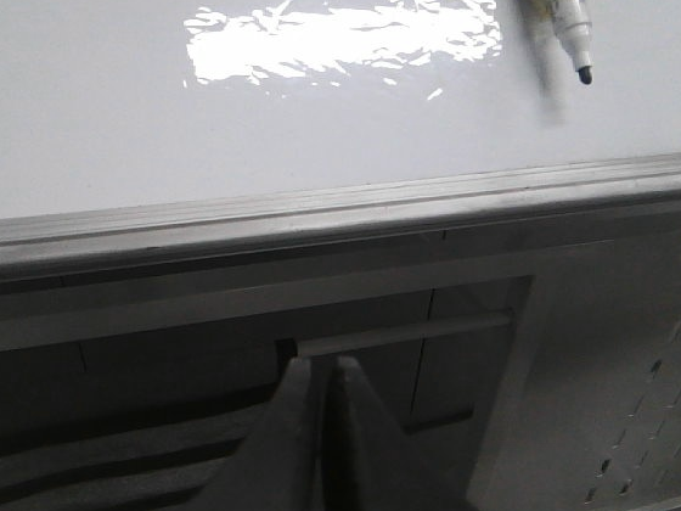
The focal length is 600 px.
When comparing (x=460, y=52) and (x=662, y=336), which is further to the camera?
(x=662, y=336)

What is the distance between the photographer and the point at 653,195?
28.6 centimetres

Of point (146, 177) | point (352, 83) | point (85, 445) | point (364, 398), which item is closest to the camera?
point (364, 398)

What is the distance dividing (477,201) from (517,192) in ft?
0.066

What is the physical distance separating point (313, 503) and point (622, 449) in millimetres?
550

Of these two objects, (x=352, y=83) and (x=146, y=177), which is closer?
(x=146, y=177)

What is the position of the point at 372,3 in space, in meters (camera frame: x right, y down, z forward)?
(0.015, -0.115, 0.272)

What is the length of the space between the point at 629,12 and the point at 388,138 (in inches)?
5.75

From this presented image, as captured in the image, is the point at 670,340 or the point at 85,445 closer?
the point at 85,445

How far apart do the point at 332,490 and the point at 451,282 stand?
0.731 feet

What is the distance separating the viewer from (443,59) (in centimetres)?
27.6

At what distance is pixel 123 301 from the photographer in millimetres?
246

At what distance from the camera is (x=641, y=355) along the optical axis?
0.455 metres

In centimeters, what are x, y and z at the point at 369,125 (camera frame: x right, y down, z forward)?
(1.3, -5.7, 26.3)

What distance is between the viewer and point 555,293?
35.1 cm

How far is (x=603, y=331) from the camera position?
16.10 inches

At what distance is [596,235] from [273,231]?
16.9 centimetres

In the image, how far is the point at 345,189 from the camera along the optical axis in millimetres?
254

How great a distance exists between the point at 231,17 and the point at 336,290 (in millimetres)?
131

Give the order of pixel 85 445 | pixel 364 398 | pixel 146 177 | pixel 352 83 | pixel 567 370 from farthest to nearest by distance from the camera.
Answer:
pixel 567 370, pixel 85 445, pixel 352 83, pixel 146 177, pixel 364 398

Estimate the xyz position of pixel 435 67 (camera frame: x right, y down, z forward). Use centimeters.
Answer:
(4.4, -8.6, 27.4)

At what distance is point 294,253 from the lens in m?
0.251

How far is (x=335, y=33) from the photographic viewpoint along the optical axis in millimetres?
266
